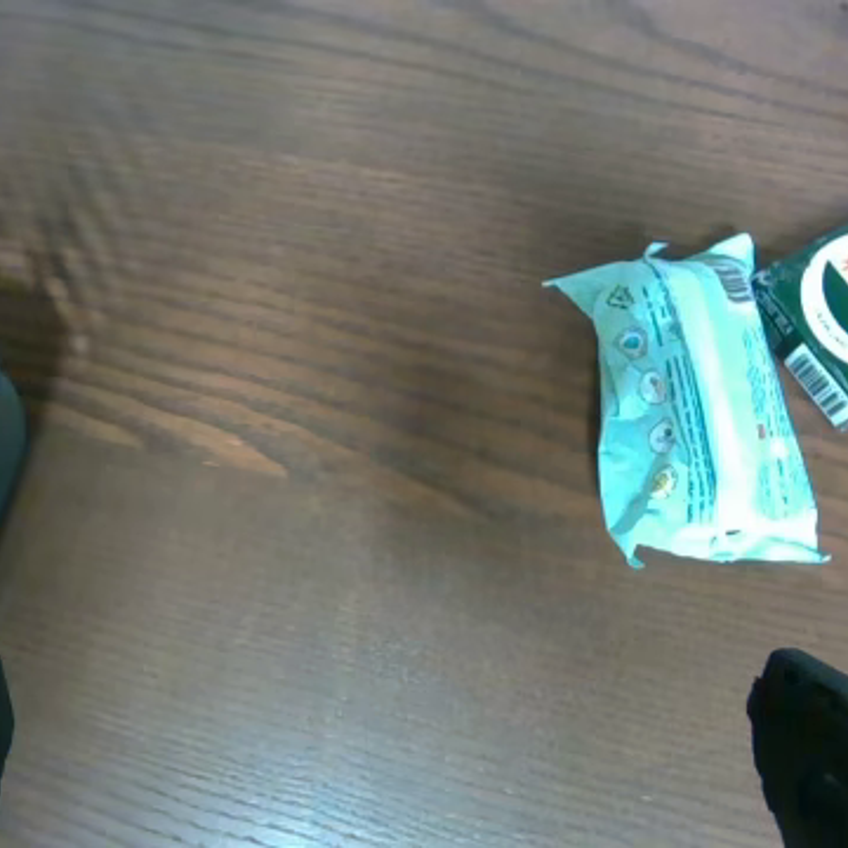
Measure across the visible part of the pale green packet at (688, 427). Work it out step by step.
Physical size ≈ 10.8 cm
Opposite edges: (647, 254), (720, 558)
Size in pixels = √((720 - 647)² + (558 - 254)²) = 313 px
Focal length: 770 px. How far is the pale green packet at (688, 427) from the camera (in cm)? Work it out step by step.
Distance = focal length × physical size / size in pixels = 770 × 10.8 / 313 = 26.6 cm
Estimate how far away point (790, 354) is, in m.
0.279
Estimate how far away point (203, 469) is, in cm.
30.4
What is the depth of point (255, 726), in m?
0.274
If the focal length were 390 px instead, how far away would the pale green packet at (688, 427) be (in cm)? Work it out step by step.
Distance = focal length × physical size / size in pixels = 390 × 10.8 / 313 = 13.5 cm
